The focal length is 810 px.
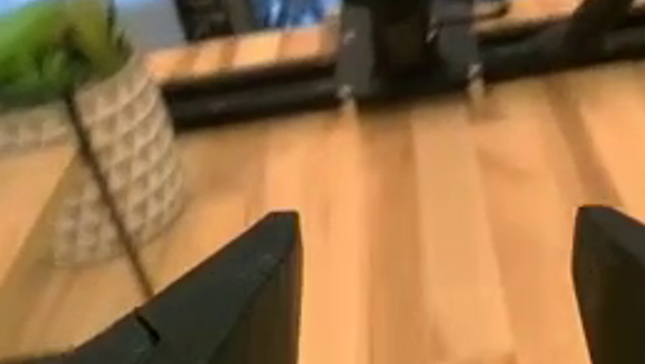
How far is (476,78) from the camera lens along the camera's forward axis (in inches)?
25.79

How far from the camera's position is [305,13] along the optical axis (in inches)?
102.06

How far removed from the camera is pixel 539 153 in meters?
0.583

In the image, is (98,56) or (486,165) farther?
(486,165)

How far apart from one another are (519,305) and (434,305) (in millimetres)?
49

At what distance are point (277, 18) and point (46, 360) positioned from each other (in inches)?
84.80

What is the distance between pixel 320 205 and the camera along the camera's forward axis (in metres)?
0.586

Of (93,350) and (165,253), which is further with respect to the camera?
(165,253)

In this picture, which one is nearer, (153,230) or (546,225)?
(546,225)

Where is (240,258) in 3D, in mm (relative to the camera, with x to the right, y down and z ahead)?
(-9, 8, 91)

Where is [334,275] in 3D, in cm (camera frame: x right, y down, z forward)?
(0.8, 5.8, 52.2)

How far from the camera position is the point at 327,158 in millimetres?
634

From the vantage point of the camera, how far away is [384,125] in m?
0.657

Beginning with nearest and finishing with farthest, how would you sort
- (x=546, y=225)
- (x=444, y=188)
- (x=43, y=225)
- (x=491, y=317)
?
(x=43, y=225) < (x=491, y=317) < (x=546, y=225) < (x=444, y=188)

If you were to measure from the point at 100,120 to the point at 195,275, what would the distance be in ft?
1.535

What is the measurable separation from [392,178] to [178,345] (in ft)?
1.733

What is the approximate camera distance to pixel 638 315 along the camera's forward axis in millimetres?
86

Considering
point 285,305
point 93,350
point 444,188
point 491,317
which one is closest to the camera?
point 93,350

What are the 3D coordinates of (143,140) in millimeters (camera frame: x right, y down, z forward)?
(-124, -29, 565)

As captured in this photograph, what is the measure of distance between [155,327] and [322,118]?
0.619 m

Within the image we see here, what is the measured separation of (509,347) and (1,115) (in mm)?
342

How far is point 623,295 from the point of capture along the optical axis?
0.293ft

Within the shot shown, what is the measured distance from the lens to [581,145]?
0.578 m
